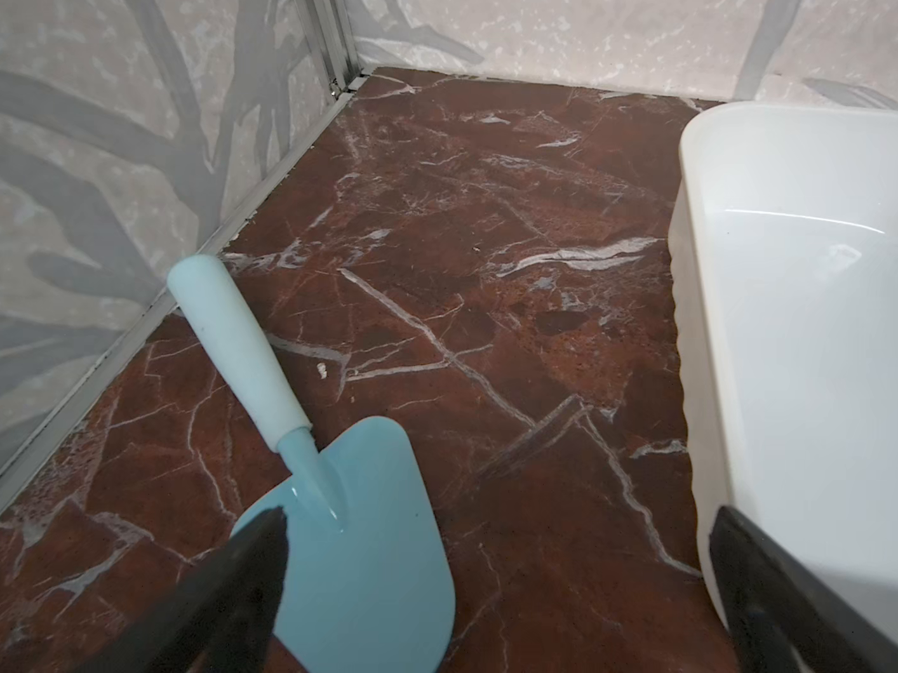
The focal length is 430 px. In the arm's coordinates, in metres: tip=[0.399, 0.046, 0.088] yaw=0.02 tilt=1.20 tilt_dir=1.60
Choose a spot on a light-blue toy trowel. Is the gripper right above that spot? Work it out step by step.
Light-blue toy trowel: pixel (367, 600)
Spot straight below the gripper: (501, 600)
Gap right in the picture ≈ -0.044 m
Gap up in the picture ≈ -0.001 m
Picture right, in the arm's axes = (cos(yaw), sin(yaw)) = (cos(0.02), sin(0.02)) = (1.000, 0.020)
Picture up, in the arm's axes = (-sin(yaw), cos(yaw)) = (-0.020, 1.000)
Move = gap right * picture right + gap up * picture up = -0.044 * (1.000, 0.020) + (-0.001) * (-0.020, 1.000) = (-0.044, -0.002) m
New position = tip + move = (0.399, 0.046) + (-0.044, -0.002) = (0.355, 0.044) m
Distance to move = sqrt((-0.044)^2 + (-0.002)^2) = 0.044 m
Lined up (within 0.02 m)? 0.044 >= 0.02, so no
